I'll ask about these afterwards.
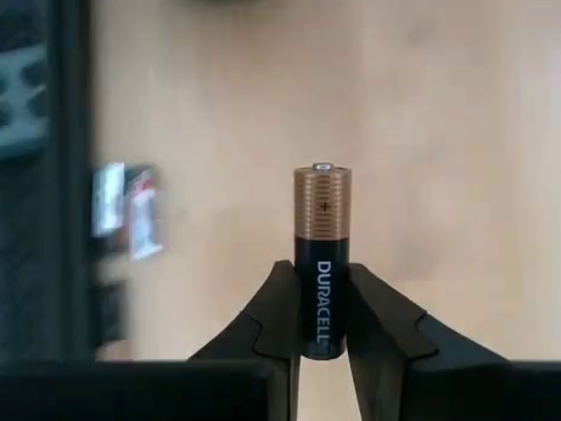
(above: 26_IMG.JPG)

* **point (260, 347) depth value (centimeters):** 6.1
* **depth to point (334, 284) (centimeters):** 8.8
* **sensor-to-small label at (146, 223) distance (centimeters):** 21.0
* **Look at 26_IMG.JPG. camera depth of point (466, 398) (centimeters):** 4.4
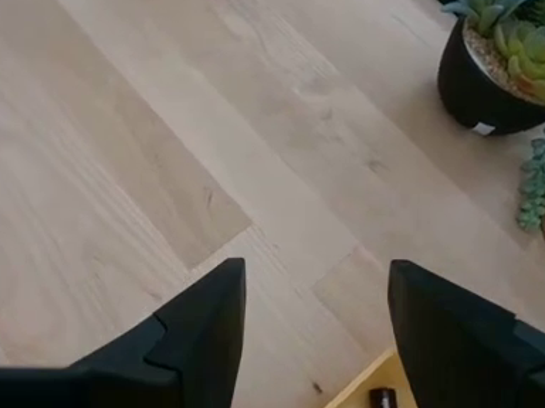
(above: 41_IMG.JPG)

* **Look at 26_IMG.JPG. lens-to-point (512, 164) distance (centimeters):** 22.7
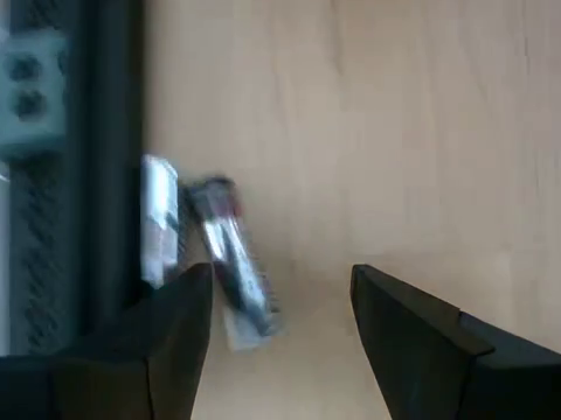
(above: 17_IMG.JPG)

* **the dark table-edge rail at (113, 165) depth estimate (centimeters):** 10.1
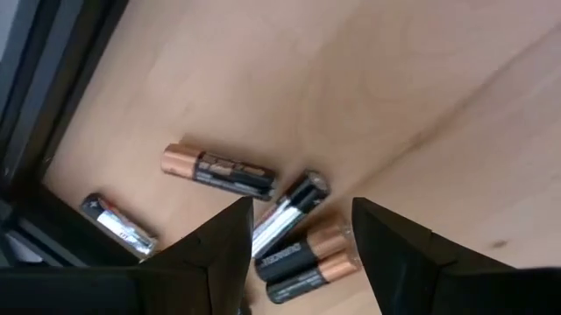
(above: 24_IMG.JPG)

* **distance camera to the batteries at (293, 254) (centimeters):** 12.5
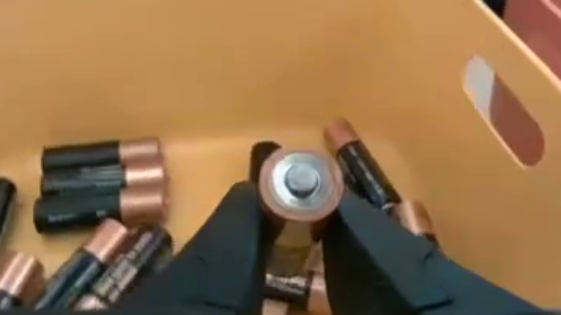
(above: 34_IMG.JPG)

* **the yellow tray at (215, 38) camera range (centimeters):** 19.7
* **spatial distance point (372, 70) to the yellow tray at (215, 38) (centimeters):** 6.6
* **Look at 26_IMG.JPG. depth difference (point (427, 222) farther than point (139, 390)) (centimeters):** 18.8
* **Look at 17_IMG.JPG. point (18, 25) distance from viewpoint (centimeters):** 11.1
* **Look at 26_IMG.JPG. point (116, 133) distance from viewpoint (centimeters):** 22.3
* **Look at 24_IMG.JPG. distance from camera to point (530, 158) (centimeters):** 10.0
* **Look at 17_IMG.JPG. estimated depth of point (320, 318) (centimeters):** 11.3
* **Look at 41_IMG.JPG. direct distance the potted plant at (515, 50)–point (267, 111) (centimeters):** 16.7
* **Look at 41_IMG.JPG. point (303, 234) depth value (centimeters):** 28.1
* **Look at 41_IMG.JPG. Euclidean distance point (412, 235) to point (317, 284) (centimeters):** 7.7
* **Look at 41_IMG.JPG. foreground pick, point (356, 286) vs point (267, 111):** point (356, 286)
